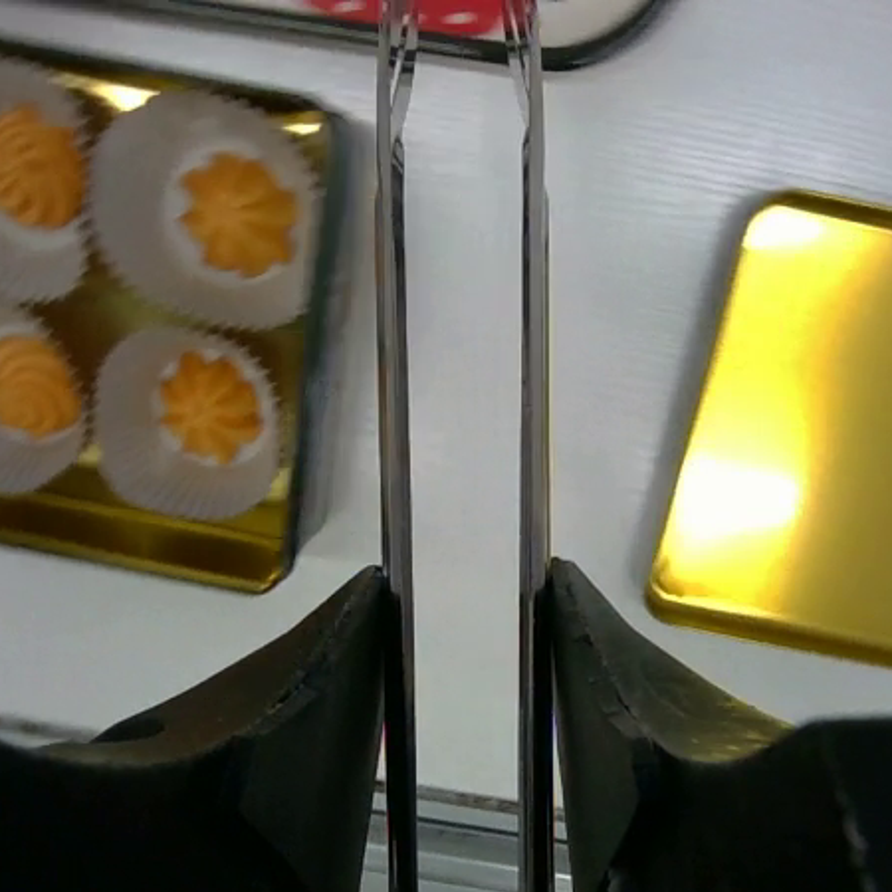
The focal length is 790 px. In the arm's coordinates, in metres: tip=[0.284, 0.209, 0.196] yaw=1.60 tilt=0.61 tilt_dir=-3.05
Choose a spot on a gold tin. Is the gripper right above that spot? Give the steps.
Gold tin: pixel (117, 540)
Where the gripper would land: (505, 417)
Error right in the picture ≈ -0.143 m
Error up in the picture ≈ -0.038 m
Picture right, in the arm's axes = (cos(yaw), sin(yaw)) = (cos(1.60), sin(1.60)) = (-0.029, 1.000)
Picture up, in the arm's axes = (-sin(yaw), cos(yaw)) = (-1.000, -0.029)
Move = error right · picture right + error up · picture up = -0.143 · (-0.029, 1.000) + (-0.038) · (-1.000, -0.029) = (0.042, -0.142) m
Target = tip + move = (0.284, 0.209) + (0.042, -0.142) = (0.326, 0.067) m
Distance to move = √(0.042² + (-0.142)²) = 0.148 m
Lined up (within 0.02 m)? 0.148 ≥ 0.02, so no
